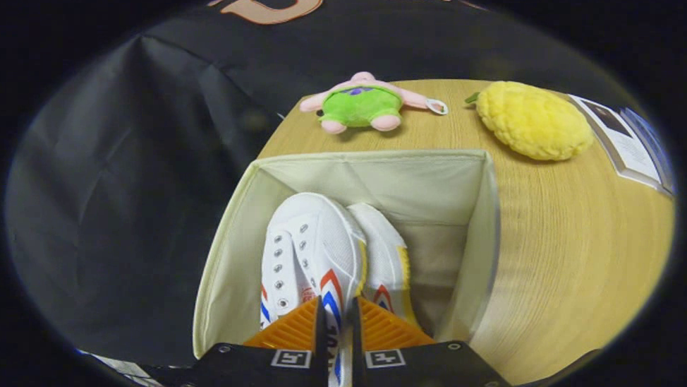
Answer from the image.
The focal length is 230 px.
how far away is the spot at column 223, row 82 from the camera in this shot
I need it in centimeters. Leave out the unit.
76.5
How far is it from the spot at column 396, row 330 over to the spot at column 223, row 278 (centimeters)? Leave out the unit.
17.8
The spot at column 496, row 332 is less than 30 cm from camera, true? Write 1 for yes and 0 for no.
1
